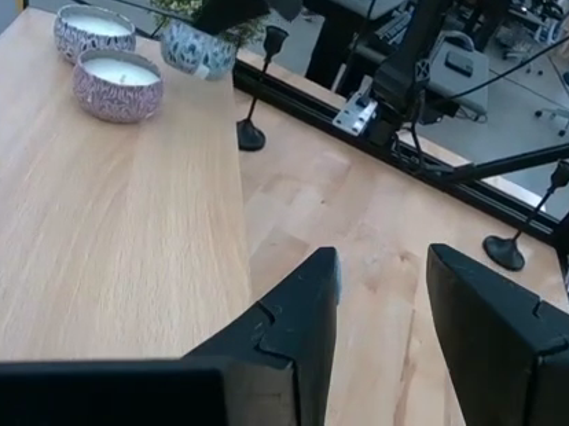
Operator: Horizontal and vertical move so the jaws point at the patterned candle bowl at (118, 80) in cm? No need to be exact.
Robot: The offset is 17cm to the left and 2cm up.
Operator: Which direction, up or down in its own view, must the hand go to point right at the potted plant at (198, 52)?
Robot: Shift up.
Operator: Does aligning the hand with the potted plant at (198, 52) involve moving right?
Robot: No.
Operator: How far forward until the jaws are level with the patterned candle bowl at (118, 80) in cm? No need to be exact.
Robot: It's 23cm.
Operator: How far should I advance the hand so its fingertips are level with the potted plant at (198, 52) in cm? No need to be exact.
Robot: The potted plant at (198, 52): 30cm.
